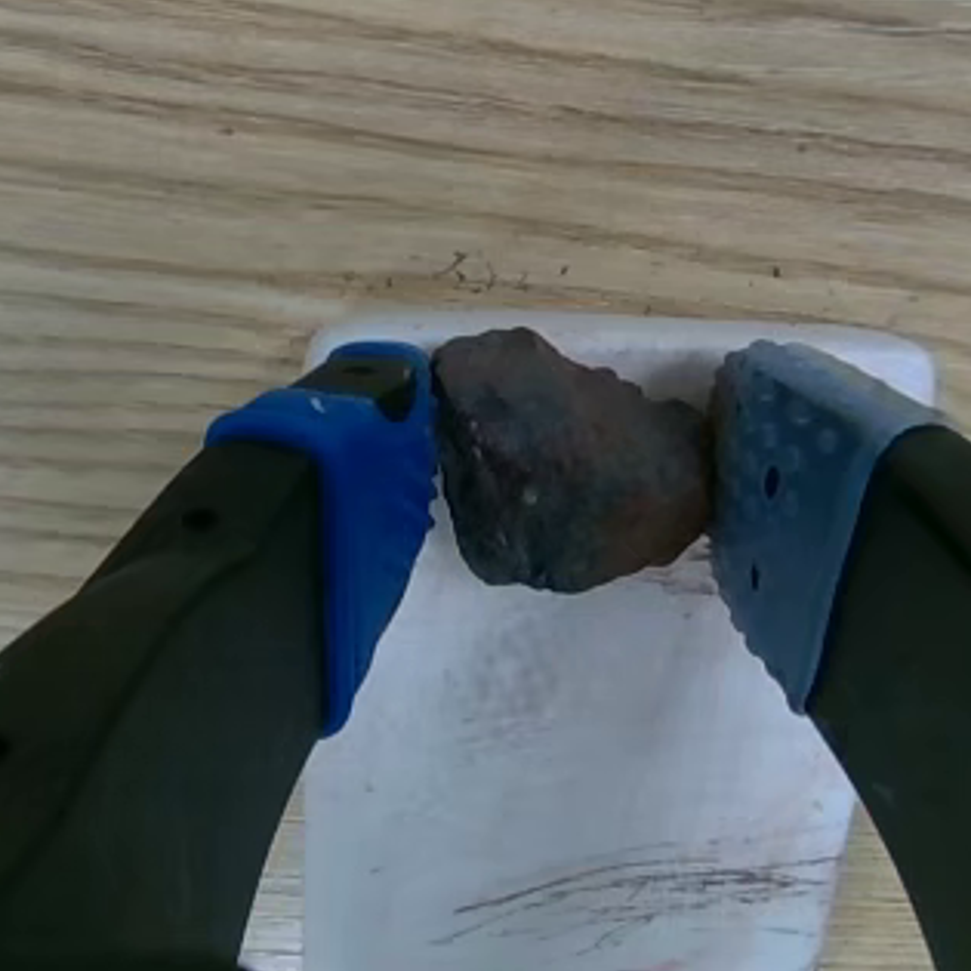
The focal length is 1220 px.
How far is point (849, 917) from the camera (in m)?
0.155
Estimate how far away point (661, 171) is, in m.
0.118
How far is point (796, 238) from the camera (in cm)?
12.1
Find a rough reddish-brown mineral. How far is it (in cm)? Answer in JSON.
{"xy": [581, 479], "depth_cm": 12.6}
